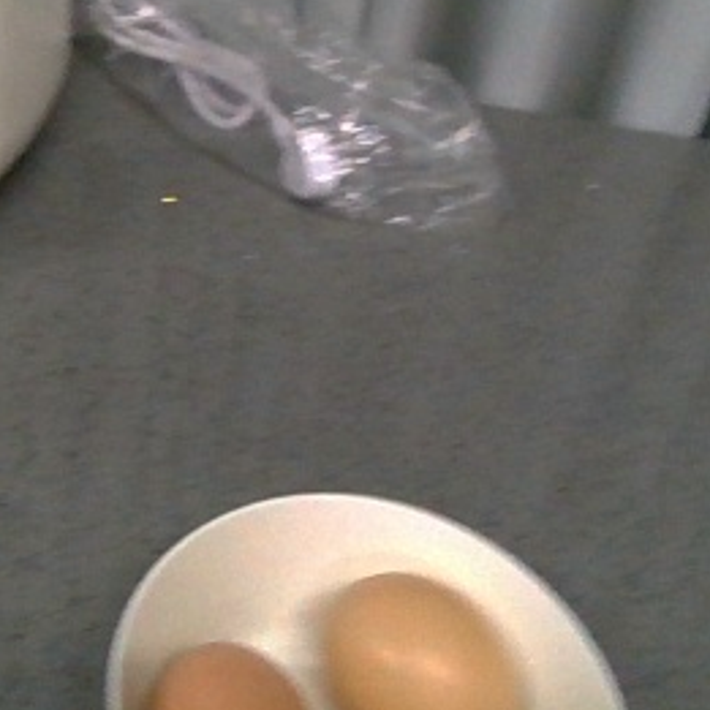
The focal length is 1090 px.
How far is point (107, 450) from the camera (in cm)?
36.7
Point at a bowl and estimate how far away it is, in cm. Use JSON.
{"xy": [257, 575], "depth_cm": 29.0}
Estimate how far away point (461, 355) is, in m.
0.444
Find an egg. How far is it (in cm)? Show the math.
Pixel: (420, 670)
Opposite edges: (328, 665), (507, 654)
Span in the image = √((507 - 328)² + (665 - 654)²) = 179 px
True span ≈ 4.5 cm
Distance = focal length · true span / span in the image = 1090 · 4.5 / 179 = 27.4 cm
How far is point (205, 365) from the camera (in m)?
0.414
